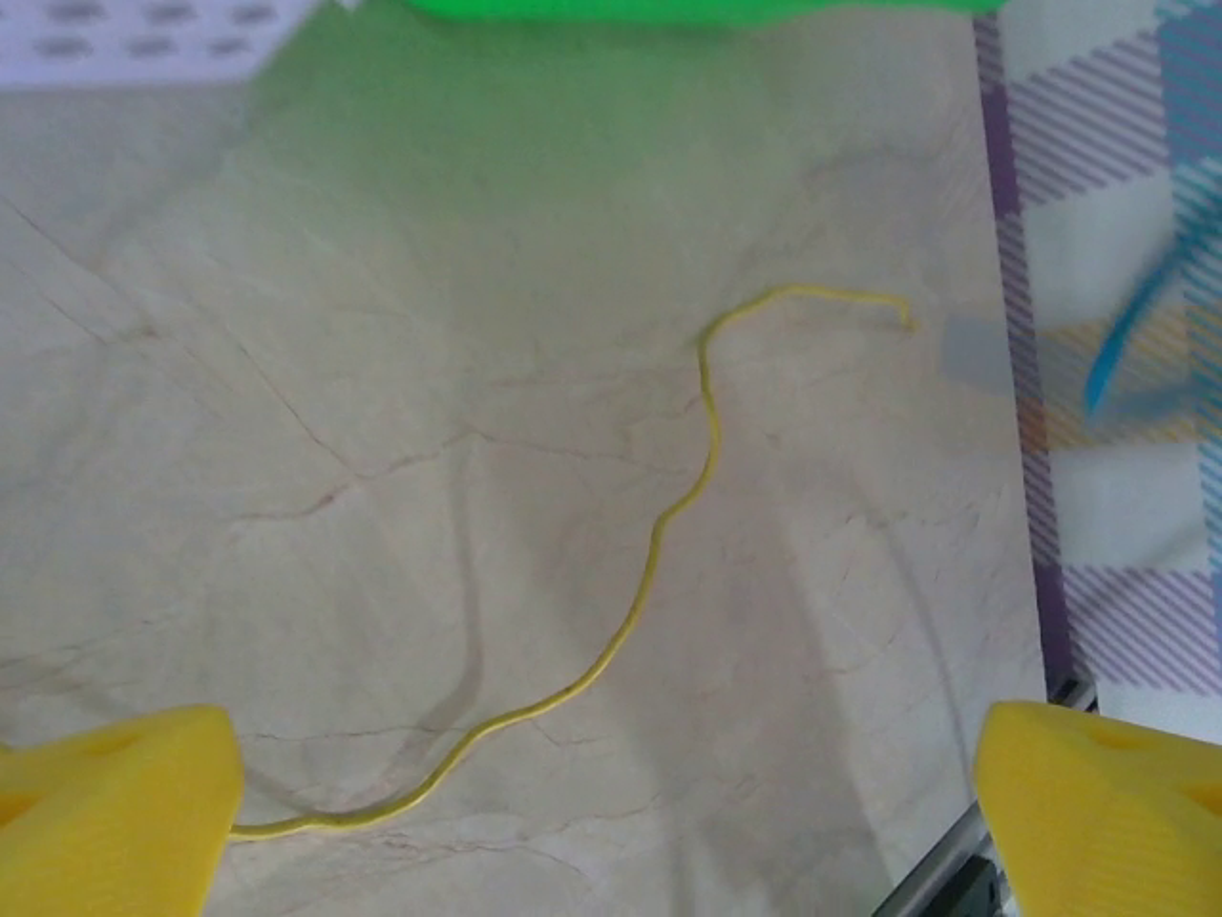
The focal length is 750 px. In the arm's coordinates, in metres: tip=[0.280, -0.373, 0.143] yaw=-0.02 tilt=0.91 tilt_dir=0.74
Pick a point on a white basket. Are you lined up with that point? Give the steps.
White basket: pixel (58, 42)
Spot straight below the gripper: (272, 656)
Offset right in the picture ≈ -0.053 m
Offset up in the picture ≈ 0.114 m
Picture right, in the arm's axes = (cos(yaw), sin(yaw)) = (cos(-0.02), sin(-0.02)) = (1.000, -0.020)
Picture up, in the arm's axes = (-sin(yaw), cos(yaw)) = (0.020, 1.000)
Move = offset right · picture right + offset up · picture up = -0.053 · (1.000, -0.020) + 0.114 · (0.020, 1.000) = (-0.051, 0.115) m
Goal = tip + move = (0.280, -0.373) + (-0.051, 0.115) = (0.229, -0.258) m
Distance to move = √((-0.051)² + 0.115²) = 0.126 m
Lined up (within 0.02 m)? 0.126 ≥ 0.02, so no
